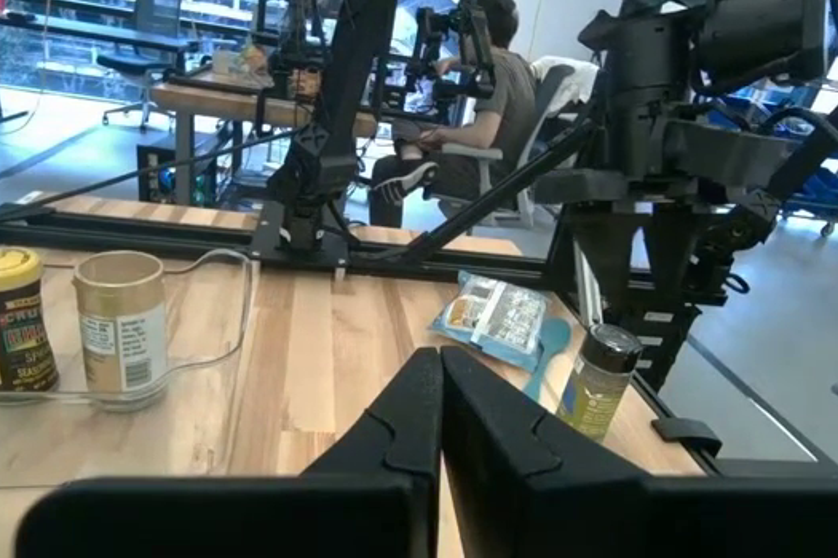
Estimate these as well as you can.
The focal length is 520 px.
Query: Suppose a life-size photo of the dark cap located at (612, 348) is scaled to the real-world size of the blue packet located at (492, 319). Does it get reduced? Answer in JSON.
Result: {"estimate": "no"}
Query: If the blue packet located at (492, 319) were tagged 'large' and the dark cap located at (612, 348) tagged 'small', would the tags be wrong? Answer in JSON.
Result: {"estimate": "no"}
